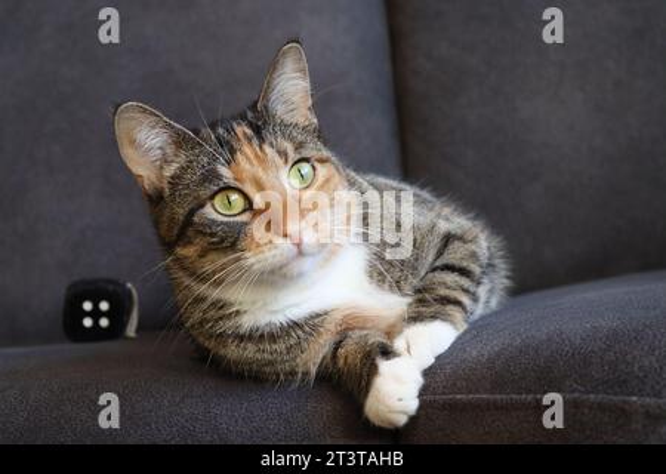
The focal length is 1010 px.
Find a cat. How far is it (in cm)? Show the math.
Position in the image: (298, 270)
Edge pixels: (114, 116), (443, 350)
Span in the image = √((443 - 114)² + (350 - 116)²) = 404 px
Actual span ≈ 21.1 cm
Depth = focal length × actual span / span in the image = 1010 × 21.1 / 404 = 52.8 cm
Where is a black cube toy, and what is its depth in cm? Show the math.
Position in the image: (99, 310)
Edge pixels: (64, 314), (138, 307)
Span in the image = √((138 - 64)² + (314 - 307)²) = 74 px
Actual span ≈ 4.7 cm
Depth = focal length × actual span / span in the image = 1010 × 4.7 / 74 = 64.1 cm
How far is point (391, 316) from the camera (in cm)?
53.3
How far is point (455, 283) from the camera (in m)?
0.541
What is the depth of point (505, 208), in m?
0.672
